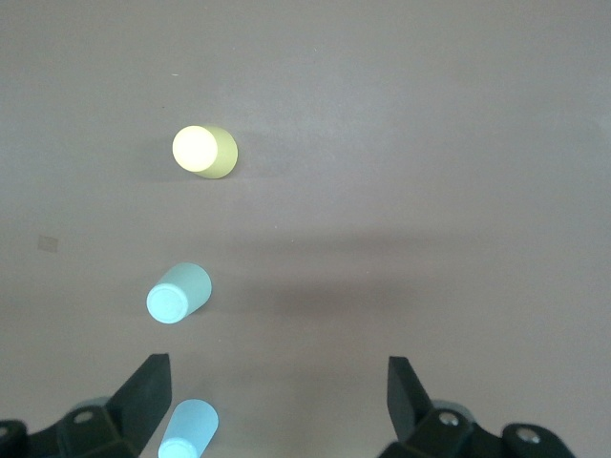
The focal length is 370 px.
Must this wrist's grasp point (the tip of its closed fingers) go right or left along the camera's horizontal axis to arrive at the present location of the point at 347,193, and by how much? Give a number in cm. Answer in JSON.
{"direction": "right", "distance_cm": 6.9}

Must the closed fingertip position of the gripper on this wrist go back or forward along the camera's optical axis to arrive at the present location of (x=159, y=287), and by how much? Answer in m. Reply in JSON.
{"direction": "forward", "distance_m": 0.318}

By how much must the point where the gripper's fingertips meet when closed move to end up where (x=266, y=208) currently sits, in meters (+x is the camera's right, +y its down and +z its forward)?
(-0.050, -0.092, 0.384)

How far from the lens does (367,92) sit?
0.521 meters

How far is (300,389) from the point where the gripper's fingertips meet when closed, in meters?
0.467

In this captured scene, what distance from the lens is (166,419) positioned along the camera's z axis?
60.2 cm

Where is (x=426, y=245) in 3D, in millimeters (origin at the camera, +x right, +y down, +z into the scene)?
(177, 23, 551)

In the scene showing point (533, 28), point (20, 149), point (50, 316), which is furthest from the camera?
point (50, 316)

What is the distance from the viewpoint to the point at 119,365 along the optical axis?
58.9 centimetres

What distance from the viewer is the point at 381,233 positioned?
550mm

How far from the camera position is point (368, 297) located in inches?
22.21

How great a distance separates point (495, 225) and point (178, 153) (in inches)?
17.97

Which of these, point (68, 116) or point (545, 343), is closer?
point (68, 116)

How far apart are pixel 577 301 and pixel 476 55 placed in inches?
15.59

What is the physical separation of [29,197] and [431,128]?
23.87 inches

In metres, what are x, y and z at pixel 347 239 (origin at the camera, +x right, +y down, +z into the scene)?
(0.060, 0.013, 0.552)

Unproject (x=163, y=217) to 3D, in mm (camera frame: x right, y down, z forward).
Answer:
(-216, -20, 553)

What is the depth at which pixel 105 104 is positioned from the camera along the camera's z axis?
53.0 cm

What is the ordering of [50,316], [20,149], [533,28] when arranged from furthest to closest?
[50,316]
[20,149]
[533,28]

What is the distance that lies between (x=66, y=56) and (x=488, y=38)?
0.595 m

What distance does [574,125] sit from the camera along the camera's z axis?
1.713ft

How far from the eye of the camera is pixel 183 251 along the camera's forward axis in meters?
0.560

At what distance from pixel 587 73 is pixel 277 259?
51.2 cm

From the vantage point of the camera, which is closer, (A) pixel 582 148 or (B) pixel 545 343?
(A) pixel 582 148

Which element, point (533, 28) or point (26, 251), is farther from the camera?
point (26, 251)

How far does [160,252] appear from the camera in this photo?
1.840 ft

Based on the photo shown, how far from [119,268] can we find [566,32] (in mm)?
729
